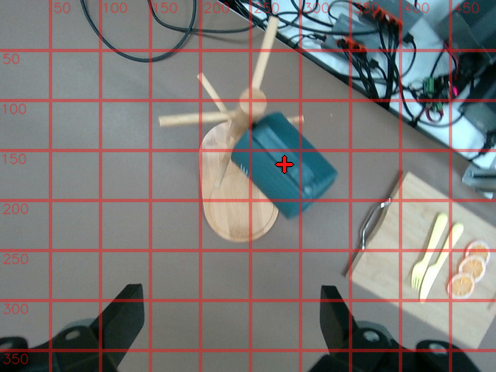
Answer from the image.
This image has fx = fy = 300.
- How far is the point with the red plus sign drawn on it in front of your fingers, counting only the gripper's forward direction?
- 0.131 m
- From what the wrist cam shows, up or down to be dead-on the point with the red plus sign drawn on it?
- up
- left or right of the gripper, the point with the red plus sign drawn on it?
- right
